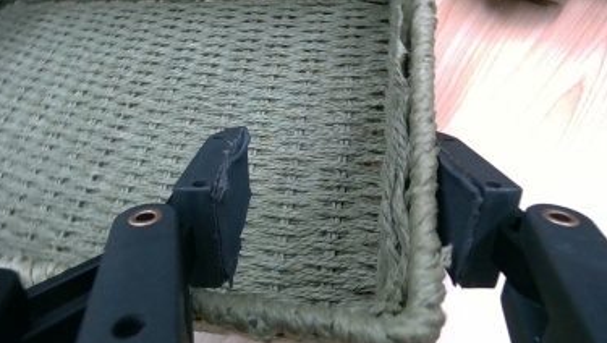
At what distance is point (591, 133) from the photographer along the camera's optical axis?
0.211 meters

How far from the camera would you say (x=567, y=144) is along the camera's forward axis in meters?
0.209

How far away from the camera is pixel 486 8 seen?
27.5 centimetres

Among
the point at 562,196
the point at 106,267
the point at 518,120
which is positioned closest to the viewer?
the point at 106,267

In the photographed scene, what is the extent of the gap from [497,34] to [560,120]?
83 millimetres

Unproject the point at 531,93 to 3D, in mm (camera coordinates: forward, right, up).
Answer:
(230, 152, 52)

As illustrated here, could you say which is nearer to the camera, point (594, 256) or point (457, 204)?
point (594, 256)

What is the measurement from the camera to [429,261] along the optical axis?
8.2 centimetres

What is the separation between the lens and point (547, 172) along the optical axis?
0.663 ft

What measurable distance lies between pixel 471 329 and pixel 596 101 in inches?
6.73

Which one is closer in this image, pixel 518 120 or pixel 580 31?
pixel 518 120

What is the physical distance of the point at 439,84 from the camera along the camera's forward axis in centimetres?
24.2

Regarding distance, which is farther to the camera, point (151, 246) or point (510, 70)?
point (510, 70)

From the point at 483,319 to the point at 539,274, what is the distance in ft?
0.416

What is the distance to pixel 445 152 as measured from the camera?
0.093 meters

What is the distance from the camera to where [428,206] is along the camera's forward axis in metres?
0.088

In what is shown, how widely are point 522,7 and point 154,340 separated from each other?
0.332m

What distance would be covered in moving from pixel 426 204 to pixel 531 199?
0.474 ft

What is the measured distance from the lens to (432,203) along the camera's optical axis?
3.49 inches

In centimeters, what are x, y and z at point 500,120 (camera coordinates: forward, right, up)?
(22.2, 12.7, 3.3)

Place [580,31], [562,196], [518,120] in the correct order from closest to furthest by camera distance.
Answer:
[562,196] → [518,120] → [580,31]

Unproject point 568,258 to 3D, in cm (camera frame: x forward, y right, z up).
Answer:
(6.1, 4.6, -1.5)
